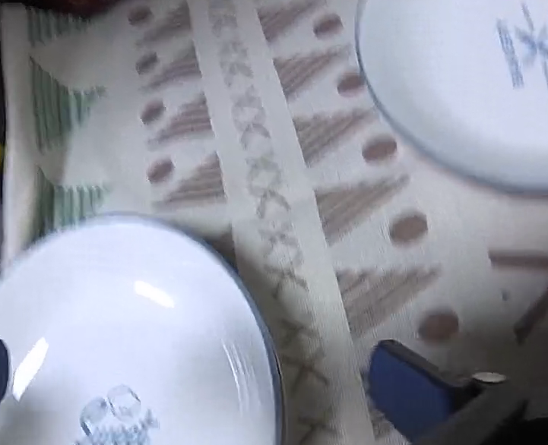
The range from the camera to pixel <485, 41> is 0.272 metres.
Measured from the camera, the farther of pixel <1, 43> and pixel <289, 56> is pixel <1, 43>.
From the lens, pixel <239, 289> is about 0.244 metres away.
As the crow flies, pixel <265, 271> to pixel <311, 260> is 0.024 metres.
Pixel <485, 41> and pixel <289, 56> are 0.116 metres apart.
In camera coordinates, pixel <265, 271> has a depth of 0.278 metres.
